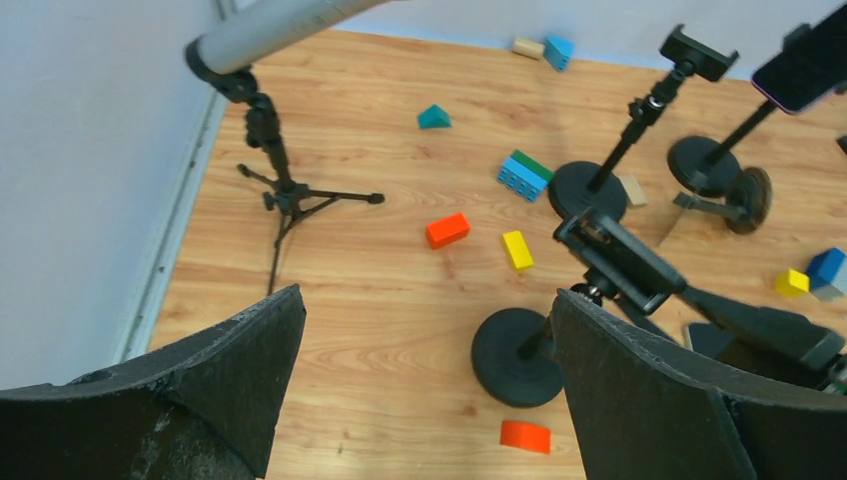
Q1. How far should you strafe to line up with the yellow block @ <512, 239> (mm)? A rough figure will do. Answer in a sentence.
A1. I need to move sideways to line up with the yellow block @ <512, 239>, and the move is 104 mm to the right.

Q2. How far should you strafe to line up with the orange-red block @ <448, 230> (mm)? A rough figure will do. Answer in a sentence.
A2. I need to move sideways to line up with the orange-red block @ <448, 230>, and the move is 22 mm to the right.

Q3. If we only count the gripper's forward direction, how far is the yellow block @ <512, 239> from the fingertips (mm)? A rough figure will do. Answer in a sentence.
A3. Along the gripper's pointing direction, the yellow block @ <512, 239> lies ahead of the fingertips by 272 mm.

